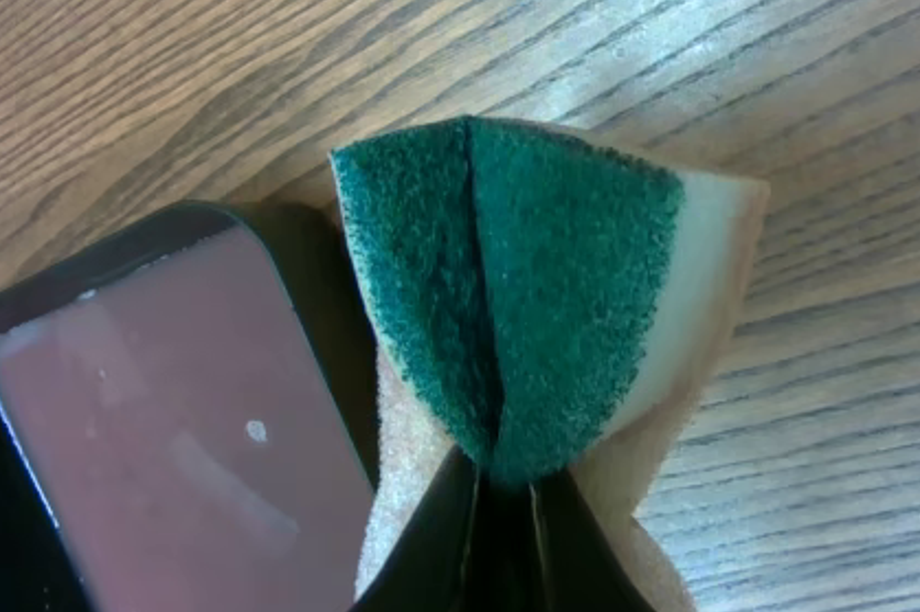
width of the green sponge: 39 millimetres
